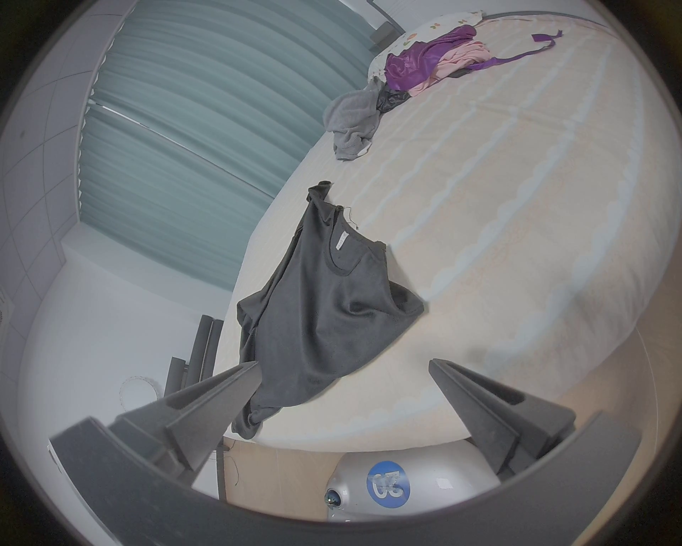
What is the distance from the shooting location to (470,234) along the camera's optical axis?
0.14 m

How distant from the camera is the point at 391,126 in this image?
0.34 metres

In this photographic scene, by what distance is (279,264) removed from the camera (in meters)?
0.46

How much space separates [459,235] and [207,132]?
6.164 feet

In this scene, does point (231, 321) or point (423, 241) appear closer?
point (423, 241)

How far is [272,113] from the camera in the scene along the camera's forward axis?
3.619ft

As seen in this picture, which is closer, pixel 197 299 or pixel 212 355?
pixel 212 355

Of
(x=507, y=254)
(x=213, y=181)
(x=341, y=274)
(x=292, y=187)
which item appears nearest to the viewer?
(x=507, y=254)

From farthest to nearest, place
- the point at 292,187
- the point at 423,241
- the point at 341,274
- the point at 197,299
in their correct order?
the point at 197,299 > the point at 292,187 > the point at 341,274 > the point at 423,241

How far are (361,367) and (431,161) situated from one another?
271mm

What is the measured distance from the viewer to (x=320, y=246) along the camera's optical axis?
1.120ft

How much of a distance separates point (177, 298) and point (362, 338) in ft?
8.84

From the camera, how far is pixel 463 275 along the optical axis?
0.448 feet

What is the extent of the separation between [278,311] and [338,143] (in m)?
0.42

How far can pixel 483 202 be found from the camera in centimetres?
14.0

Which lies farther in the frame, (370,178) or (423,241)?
(370,178)

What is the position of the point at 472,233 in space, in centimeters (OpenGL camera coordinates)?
(11.9, 3.6, -14.2)

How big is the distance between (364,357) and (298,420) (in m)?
0.15

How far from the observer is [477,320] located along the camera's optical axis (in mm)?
115

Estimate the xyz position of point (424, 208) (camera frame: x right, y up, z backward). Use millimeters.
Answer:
(98, 75, -196)

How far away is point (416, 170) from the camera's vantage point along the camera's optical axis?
22.8 cm

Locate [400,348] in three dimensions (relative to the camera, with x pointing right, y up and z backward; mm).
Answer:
(55, -68, -155)

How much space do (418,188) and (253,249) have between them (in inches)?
41.11
